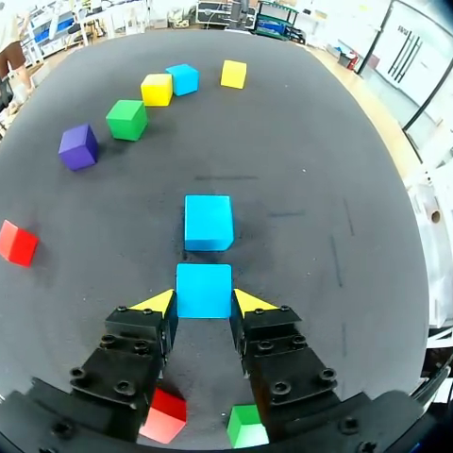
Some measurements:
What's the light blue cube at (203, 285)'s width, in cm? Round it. Roughly 3 cm.
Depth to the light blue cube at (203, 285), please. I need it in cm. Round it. About 10 cm.
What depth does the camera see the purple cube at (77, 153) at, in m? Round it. The camera is 0.14 m from the purple cube at (77, 153).
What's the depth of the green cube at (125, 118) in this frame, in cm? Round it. About 15 cm.
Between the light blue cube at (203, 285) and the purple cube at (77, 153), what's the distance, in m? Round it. My estimate is 0.16 m.
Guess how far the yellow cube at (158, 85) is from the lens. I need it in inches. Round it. About 7 in from the camera.
